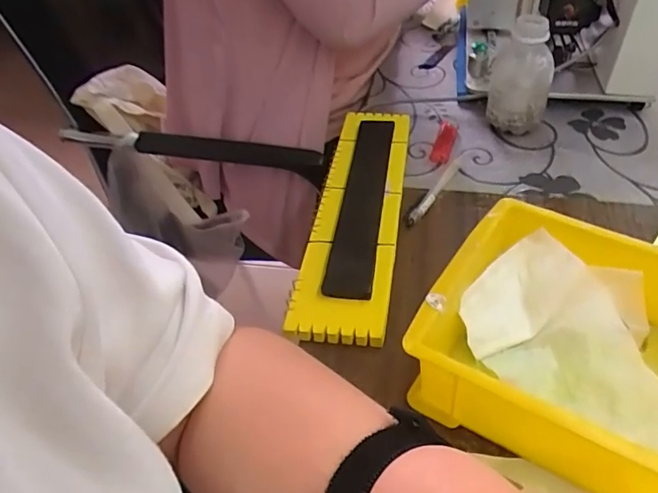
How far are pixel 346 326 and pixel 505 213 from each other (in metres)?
0.156

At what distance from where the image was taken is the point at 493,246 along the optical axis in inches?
15.36

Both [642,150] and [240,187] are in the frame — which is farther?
[240,187]

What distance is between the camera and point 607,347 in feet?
1.126

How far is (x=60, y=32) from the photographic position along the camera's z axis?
0.769 meters

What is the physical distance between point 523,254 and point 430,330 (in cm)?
13.0

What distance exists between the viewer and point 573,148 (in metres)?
0.589

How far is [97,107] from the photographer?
2.510 ft

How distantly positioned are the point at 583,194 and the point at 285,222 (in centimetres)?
42.3

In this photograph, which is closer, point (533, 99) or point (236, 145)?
point (533, 99)

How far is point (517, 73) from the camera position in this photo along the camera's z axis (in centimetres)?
58.5

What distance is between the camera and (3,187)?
0.190 metres

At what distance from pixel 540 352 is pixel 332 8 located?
0.586 meters

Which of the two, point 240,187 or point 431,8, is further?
point 431,8

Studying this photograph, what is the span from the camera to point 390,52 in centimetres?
79.8

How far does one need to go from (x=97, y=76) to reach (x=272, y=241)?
1.186 ft

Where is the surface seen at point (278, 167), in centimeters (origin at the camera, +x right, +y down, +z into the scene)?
(-7.2, -11.3, 73.4)

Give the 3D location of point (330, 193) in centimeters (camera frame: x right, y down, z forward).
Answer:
(0.2, -5.6, 53.5)

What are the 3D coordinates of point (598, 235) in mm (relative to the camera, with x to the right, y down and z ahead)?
(205, -8, 372)

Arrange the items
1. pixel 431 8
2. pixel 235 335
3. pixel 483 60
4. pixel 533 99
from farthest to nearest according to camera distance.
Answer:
pixel 431 8 → pixel 483 60 → pixel 533 99 → pixel 235 335

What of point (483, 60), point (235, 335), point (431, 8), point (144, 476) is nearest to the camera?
point (144, 476)

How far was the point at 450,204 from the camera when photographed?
1.741ft

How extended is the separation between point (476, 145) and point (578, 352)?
1.057 ft
